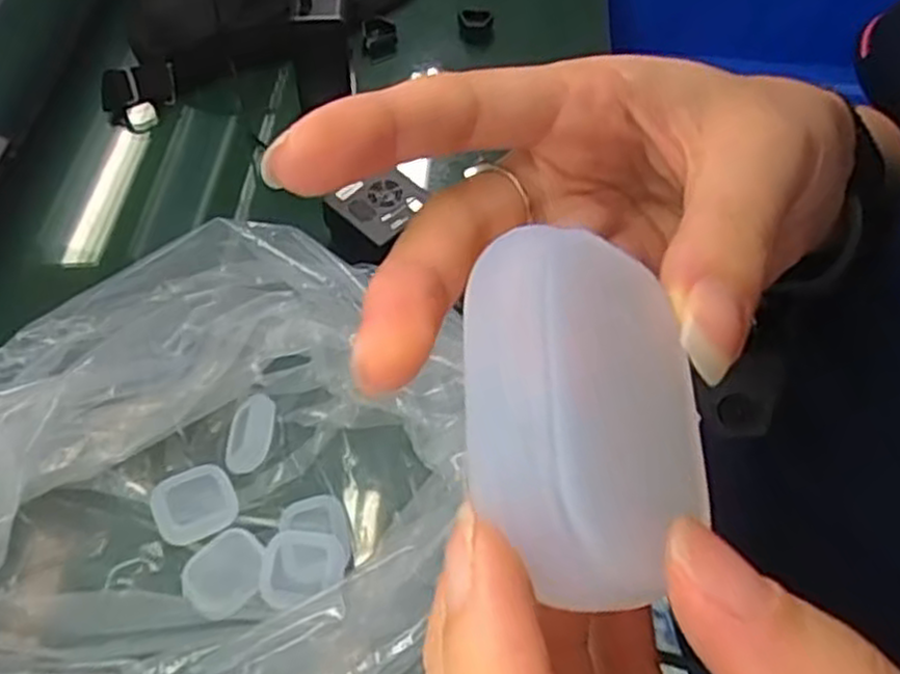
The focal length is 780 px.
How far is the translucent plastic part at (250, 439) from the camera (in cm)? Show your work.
Endpoints: (260, 393), (242, 475)
Real span ≈ 6.3 cm
Apparent span = √((260 - 242)² + (475 - 393)²) = 84 px
Distance = focal length × real span / apparent span = 780 × 6.3 / 84 = 58.5 cm
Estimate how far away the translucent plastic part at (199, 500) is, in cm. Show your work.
Endpoints: (154, 521), (234, 489)
Real span ≈ 6.1 cm
Apparent span = √((234 - 154)² + (521 - 489)²) = 86 px
Distance = focal length × real span / apparent span = 780 × 6.1 / 86 = 55.3 cm
